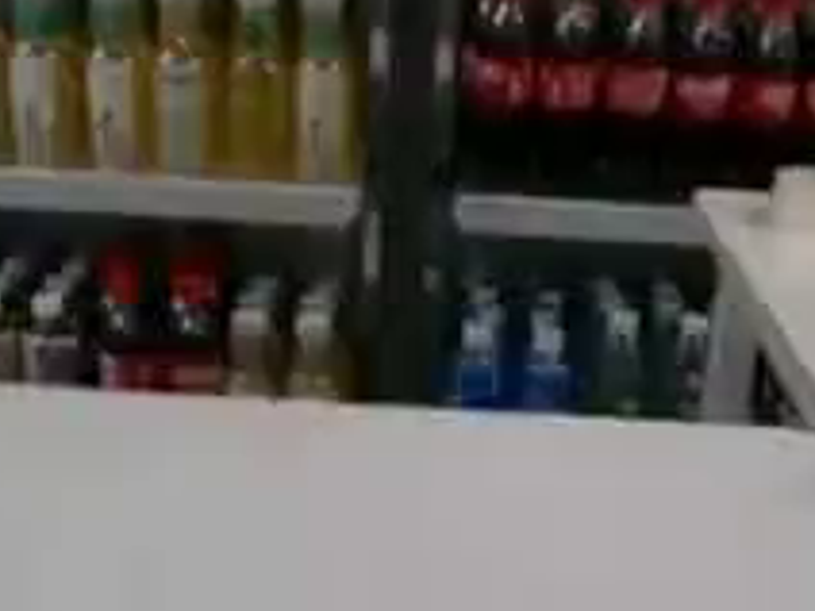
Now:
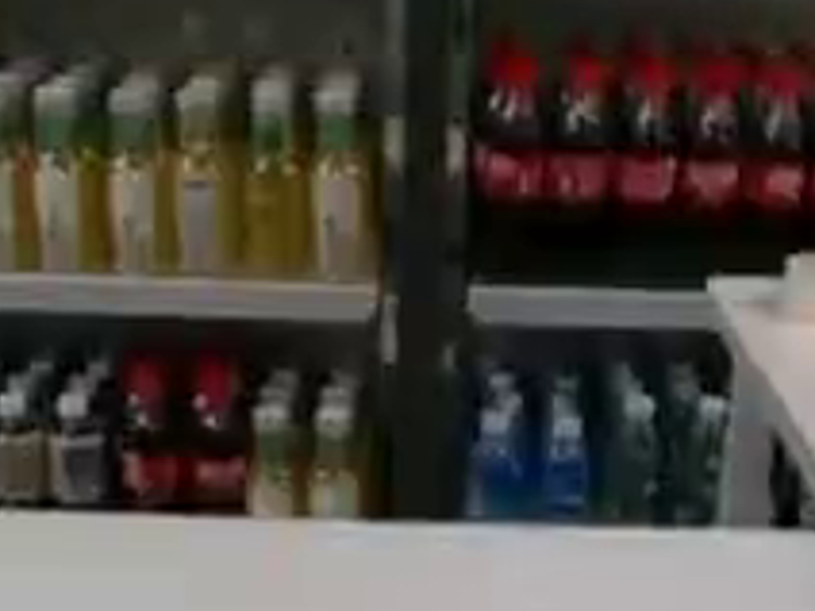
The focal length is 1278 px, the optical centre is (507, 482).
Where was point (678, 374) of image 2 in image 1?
[662, 291]
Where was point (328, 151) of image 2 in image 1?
[313, 49]
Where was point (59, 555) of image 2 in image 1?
[34, 428]
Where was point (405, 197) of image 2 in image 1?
[391, 100]
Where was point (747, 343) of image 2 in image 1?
[735, 255]
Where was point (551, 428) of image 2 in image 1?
[533, 342]
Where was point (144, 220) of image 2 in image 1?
[122, 114]
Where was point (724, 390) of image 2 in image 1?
[708, 307]
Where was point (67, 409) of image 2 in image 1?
[41, 308]
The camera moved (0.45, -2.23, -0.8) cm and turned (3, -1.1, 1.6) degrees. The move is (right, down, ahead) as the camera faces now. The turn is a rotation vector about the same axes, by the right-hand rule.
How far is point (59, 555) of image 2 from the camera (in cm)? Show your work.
Match in image 1: (34, 428)
Lens distortion: small
Corrected for the turn = (34, 428) rotated by (-3, 1.1, -1.6) degrees = (62, 508)
Disparity in y = 508 - 555 = -47 px
Pixels from centre = 508 - 482 = 26 px
Depth = (focal length * move down - pixels from centre * move ahead) / disparity = (1278 * (-2.23) - 26 * (-0.8)) / (-47) = (-2849.94 - (-20.8)) / (-47) = -2829.14 / (-47) = 60.2 cm
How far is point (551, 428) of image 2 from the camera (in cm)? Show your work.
Match in image 1: (533, 342)
Lens distortion: small
Corrected for the turn = (533, 342) rotated by (-3, 1.1, -1.6) degrees = (554, 408)
Disparity in y = 408 - 428 = -20 px
Pixels from centre = 408 - 482 = -74 px
Depth = (focal length * move down - pixels from centre * move ahead) / disparity = (1278 * (-2.23) - (-74) * (-0.8)) / (-20) = (-2849.94 - 59.2) / (-20) = -2909.14 / (-20) = 145.5 cm
